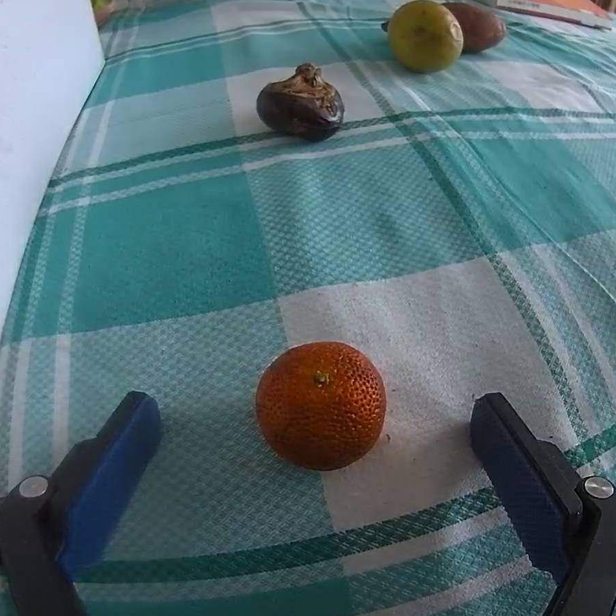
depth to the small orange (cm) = 9.3
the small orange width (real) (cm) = 3.1
